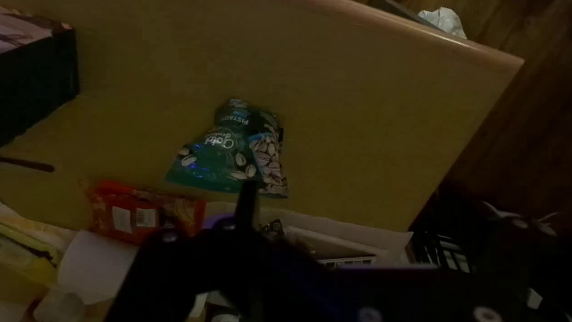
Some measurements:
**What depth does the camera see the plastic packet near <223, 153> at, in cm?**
~43.8cm

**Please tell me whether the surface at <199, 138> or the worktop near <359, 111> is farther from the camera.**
the worktop near <359, 111>

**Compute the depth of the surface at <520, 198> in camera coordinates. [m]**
~1.860m

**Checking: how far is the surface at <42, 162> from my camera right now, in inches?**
~24.2in

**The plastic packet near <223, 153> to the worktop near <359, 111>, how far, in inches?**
~9.3in

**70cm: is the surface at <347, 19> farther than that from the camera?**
no

